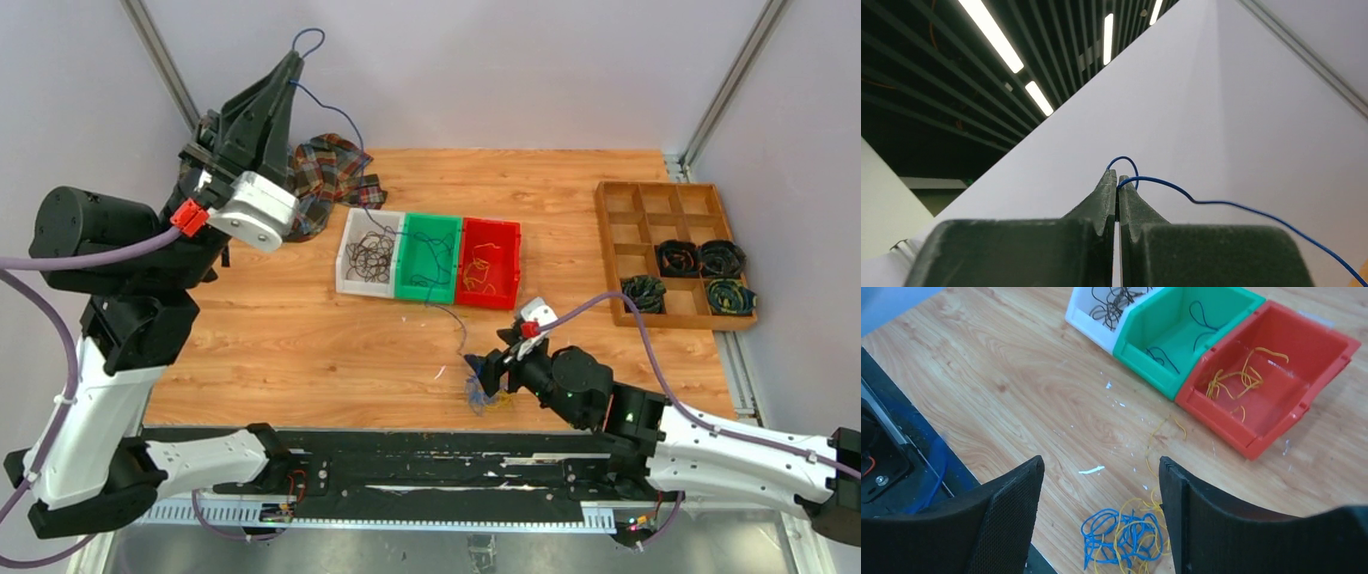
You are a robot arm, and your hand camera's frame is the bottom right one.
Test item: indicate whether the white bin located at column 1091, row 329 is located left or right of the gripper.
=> left
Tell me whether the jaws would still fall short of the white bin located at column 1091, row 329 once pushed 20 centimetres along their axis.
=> Yes
